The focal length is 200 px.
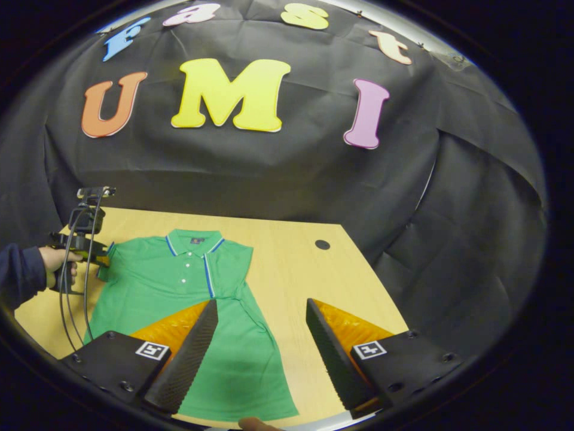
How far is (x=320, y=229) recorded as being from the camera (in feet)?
2.461

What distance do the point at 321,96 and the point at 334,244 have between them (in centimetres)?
57.8

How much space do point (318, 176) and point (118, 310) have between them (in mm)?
733

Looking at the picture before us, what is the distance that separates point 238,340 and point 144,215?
1.986 feet

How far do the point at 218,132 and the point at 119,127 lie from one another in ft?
1.277

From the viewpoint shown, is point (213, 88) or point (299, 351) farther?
point (213, 88)

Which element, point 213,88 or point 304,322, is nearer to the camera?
point 304,322

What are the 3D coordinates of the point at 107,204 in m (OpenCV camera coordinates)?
(-0.730, -0.061, 0.529)

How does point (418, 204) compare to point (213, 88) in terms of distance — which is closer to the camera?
point (213, 88)

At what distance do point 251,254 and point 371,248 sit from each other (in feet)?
2.127

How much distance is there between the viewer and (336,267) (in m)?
0.548

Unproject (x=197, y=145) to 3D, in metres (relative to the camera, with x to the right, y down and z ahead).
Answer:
(-0.278, -0.258, 0.524)

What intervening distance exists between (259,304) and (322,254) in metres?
0.293

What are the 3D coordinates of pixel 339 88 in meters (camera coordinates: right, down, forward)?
(0.199, -0.488, 0.498)

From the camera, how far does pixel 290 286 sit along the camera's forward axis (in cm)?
44.8

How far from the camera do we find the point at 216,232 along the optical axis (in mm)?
584

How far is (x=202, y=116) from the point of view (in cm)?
48.0

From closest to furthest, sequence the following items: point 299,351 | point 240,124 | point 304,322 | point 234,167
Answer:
point 299,351 → point 304,322 → point 240,124 → point 234,167

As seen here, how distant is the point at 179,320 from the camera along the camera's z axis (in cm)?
9.1

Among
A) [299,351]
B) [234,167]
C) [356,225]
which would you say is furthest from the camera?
[356,225]

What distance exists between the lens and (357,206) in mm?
752

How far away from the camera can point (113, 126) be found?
389mm

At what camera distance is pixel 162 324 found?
0.081 m
